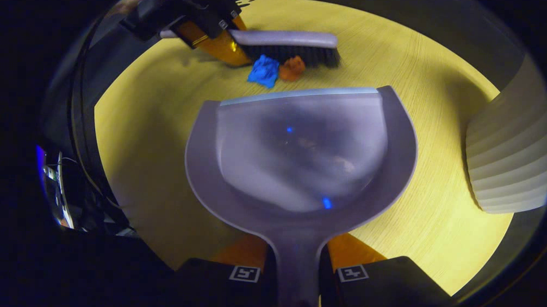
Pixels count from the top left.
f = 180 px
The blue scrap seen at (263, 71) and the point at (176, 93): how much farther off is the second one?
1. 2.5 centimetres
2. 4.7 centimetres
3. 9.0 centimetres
2.
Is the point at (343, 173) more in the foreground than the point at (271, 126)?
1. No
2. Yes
2.
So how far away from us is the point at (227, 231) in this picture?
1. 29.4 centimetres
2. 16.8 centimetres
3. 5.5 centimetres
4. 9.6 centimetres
2.
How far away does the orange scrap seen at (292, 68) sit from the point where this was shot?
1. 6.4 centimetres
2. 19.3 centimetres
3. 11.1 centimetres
2.
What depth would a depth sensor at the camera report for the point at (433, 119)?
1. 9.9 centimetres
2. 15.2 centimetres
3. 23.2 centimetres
2.
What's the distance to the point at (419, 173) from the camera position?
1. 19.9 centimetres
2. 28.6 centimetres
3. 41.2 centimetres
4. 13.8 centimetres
4.
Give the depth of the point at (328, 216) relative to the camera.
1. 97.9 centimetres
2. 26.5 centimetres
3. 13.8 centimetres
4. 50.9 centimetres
3.
